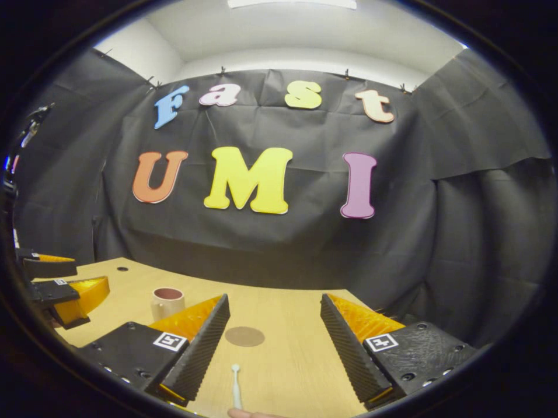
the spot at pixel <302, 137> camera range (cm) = 76.2
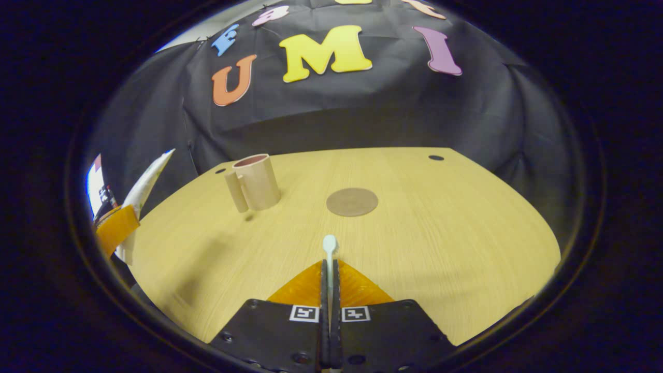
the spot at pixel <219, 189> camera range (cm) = 42.8
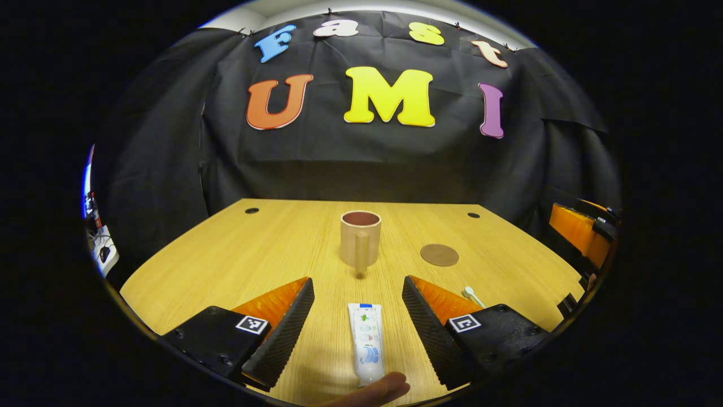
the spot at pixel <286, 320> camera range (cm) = 8.0
